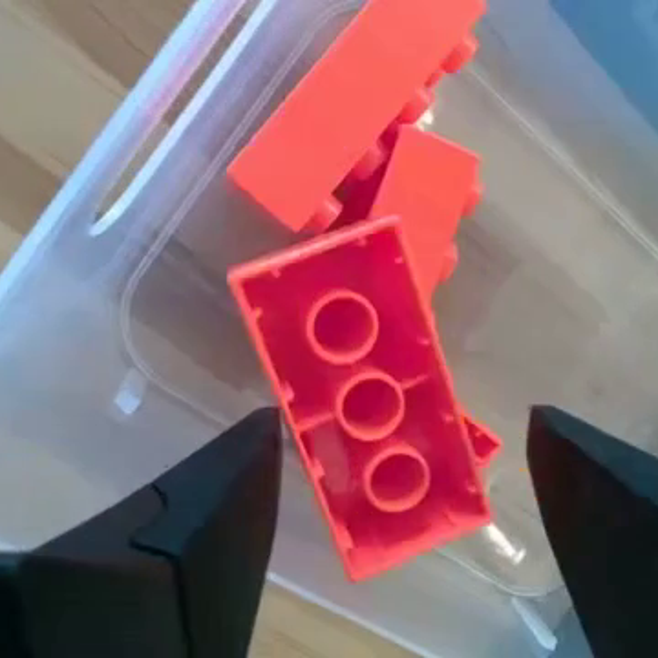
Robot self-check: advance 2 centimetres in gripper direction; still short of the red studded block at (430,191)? Yes
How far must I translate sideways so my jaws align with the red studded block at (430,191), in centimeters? 0.6 right
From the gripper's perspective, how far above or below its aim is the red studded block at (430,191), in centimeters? 3.9 up
